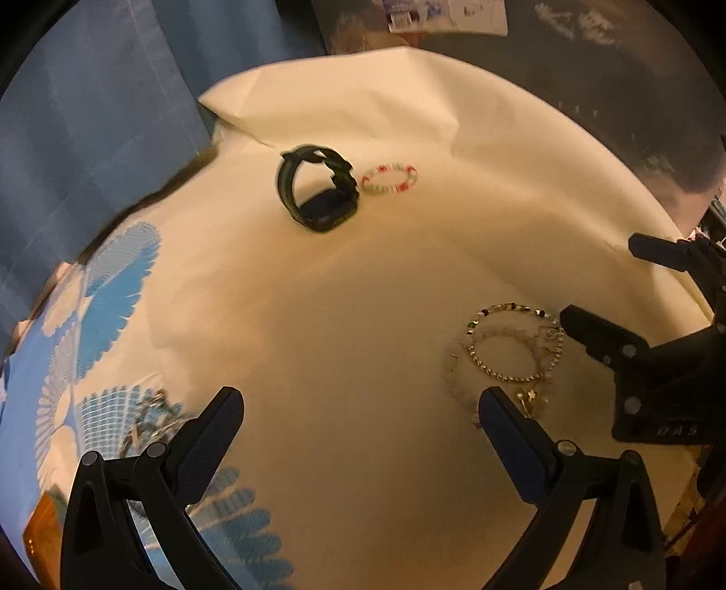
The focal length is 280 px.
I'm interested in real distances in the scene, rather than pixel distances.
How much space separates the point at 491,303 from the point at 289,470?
5.52 inches

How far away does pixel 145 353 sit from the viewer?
0.16m

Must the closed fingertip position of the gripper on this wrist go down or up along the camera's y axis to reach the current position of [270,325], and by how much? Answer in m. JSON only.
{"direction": "up", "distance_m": 0.025}

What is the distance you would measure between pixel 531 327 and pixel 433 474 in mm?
95

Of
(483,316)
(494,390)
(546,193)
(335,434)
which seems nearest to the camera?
(494,390)

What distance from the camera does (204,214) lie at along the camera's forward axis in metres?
0.26

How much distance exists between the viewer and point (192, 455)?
6.4cm

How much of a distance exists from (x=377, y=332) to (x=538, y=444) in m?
0.10

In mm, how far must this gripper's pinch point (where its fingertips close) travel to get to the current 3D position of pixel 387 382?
14

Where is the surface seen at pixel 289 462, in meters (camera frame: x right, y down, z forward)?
(-0.034, 0.073, 0.116)

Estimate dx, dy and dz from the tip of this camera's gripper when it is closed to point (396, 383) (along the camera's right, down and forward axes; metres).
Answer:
(0.018, 0.002, 0.002)

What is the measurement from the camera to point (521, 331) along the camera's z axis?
13.7 centimetres

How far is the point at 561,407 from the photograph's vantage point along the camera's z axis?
0.11 meters

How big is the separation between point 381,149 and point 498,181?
4.92 inches

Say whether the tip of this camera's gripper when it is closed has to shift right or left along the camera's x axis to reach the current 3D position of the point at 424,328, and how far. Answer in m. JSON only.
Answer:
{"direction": "right", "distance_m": 0.034}

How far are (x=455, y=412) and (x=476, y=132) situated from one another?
23.7cm

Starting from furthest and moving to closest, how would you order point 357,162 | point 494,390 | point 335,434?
point 357,162, point 335,434, point 494,390

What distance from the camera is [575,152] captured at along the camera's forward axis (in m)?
0.15

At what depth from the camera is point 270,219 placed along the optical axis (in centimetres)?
22.7

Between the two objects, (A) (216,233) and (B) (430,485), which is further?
(A) (216,233)

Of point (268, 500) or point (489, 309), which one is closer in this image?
point (268, 500)

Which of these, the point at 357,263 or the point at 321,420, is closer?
the point at 321,420

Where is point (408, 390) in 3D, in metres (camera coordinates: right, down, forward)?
(0.023, 0.040, 0.130)

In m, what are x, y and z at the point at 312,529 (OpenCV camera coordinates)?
(-0.022, 0.100, 0.095)

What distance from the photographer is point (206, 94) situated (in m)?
0.28

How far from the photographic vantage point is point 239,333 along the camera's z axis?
0.531 feet

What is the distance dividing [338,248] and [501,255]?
0.368 ft
